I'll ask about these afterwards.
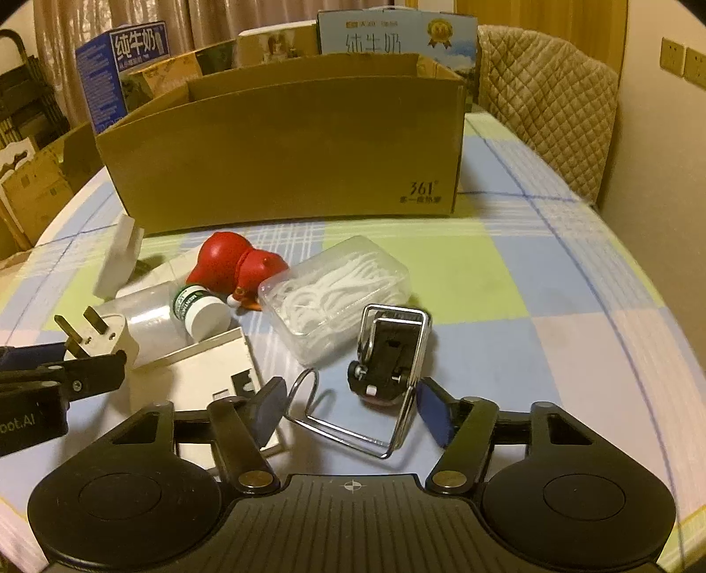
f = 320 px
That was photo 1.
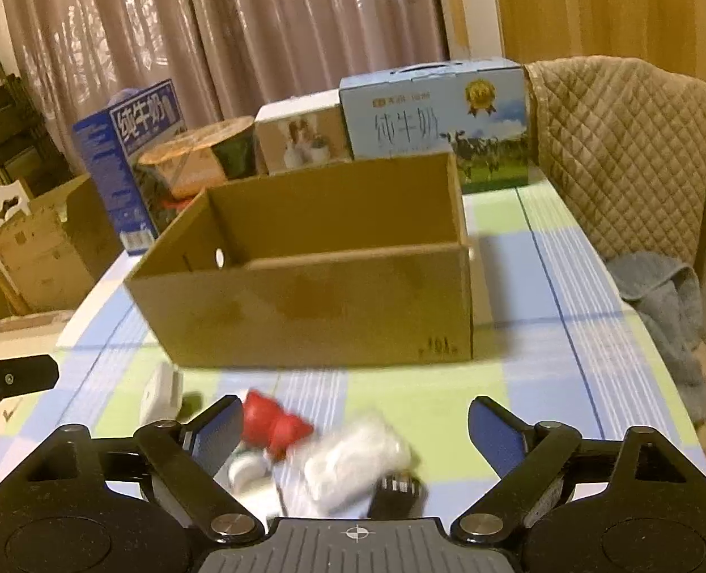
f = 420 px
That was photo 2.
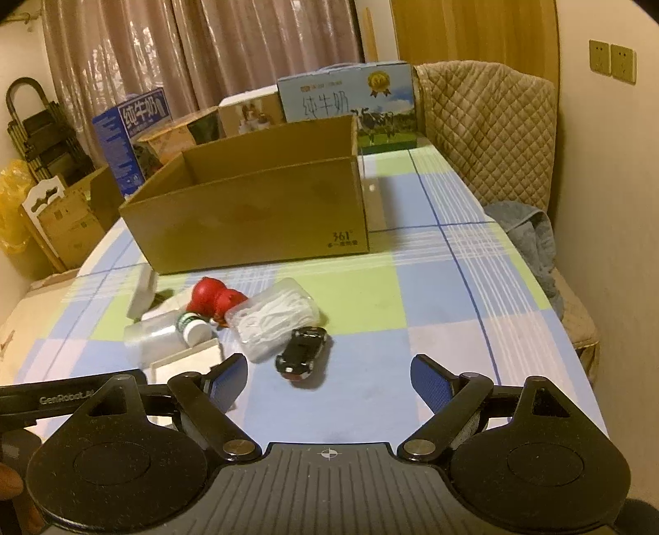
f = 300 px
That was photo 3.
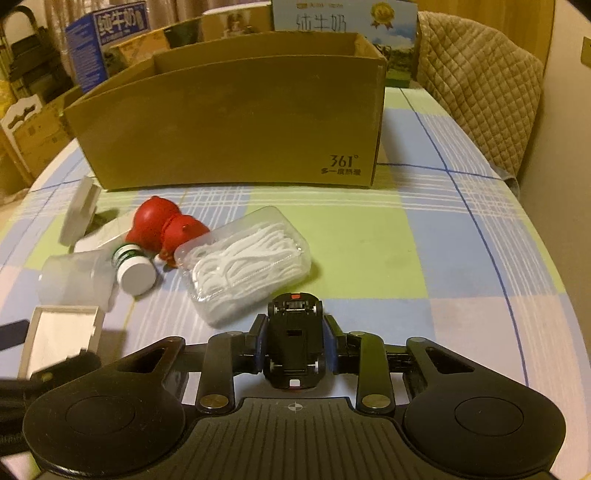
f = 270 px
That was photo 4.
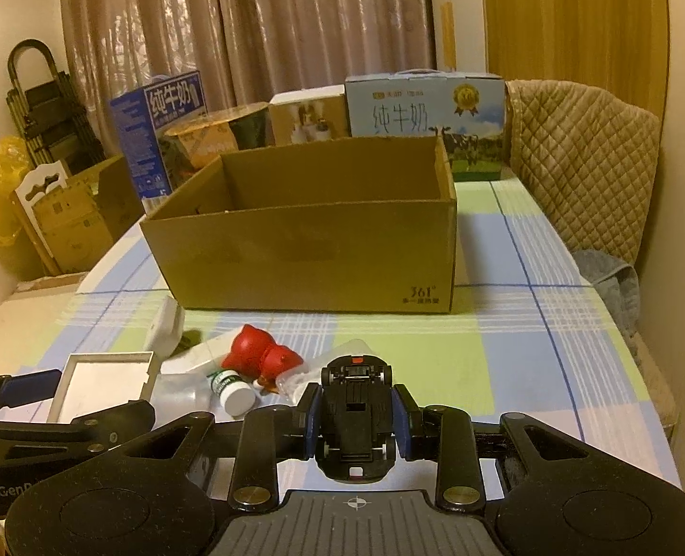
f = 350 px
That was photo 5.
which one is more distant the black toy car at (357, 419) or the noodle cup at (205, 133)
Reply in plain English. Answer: The noodle cup sits farther back.
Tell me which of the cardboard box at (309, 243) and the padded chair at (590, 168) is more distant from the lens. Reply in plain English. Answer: The more distant is the padded chair.
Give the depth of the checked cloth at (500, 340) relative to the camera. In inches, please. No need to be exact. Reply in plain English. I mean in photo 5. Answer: 13 in or so.
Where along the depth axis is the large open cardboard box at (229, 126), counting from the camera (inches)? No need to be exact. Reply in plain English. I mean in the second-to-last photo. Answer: It's 9 in away.
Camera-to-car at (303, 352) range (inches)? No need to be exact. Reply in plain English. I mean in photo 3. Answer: Its depth is about 10 in.
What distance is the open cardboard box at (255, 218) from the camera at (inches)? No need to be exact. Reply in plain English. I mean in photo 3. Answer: The open cardboard box at (255, 218) sits about 14 in away.
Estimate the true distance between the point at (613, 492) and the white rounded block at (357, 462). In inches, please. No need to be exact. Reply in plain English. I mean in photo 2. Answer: Looks like 10 in.
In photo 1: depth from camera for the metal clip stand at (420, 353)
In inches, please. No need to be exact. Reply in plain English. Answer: Around 6 in.
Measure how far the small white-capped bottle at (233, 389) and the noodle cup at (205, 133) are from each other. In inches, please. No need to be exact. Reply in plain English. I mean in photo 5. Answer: roughly 18 in
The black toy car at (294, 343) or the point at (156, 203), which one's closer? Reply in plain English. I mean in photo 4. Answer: The black toy car at (294, 343) is closest.
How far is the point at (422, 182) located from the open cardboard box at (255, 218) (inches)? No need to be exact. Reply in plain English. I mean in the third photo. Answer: I get 12 in.
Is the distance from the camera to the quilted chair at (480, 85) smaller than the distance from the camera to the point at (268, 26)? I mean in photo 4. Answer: no
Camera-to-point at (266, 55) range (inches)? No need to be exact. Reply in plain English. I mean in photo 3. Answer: That's 46 in.
